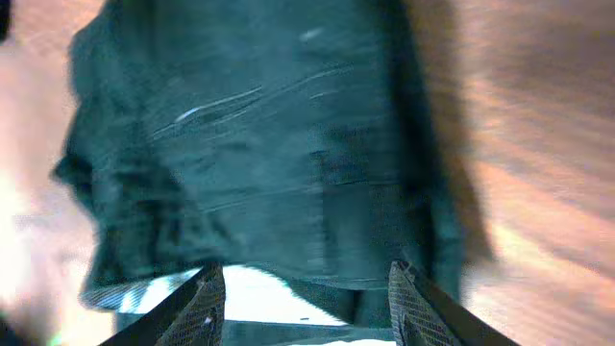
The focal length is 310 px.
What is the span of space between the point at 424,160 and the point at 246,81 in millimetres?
119

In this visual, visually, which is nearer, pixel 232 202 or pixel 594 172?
pixel 594 172

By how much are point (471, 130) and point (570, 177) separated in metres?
0.049

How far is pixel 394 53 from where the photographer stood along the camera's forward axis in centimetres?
16.7

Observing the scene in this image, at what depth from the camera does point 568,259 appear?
6.00 inches

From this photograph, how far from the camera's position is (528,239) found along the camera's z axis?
0.159 metres

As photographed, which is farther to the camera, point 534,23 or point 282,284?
point 282,284

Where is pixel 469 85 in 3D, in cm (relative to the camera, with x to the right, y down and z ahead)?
(8.6, -4.5, 16.2)

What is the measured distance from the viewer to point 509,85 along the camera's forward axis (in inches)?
6.08

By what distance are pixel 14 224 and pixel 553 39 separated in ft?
1.864

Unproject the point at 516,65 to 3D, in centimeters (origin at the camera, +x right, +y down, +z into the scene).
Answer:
(10.4, -5.2, 15.2)

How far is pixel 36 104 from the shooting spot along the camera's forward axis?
344 mm

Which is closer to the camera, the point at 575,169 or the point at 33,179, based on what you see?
the point at 575,169

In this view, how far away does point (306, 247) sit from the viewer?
19.0 centimetres

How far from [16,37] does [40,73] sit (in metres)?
0.057

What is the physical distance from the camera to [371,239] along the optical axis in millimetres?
176

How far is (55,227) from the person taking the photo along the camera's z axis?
0.357 m
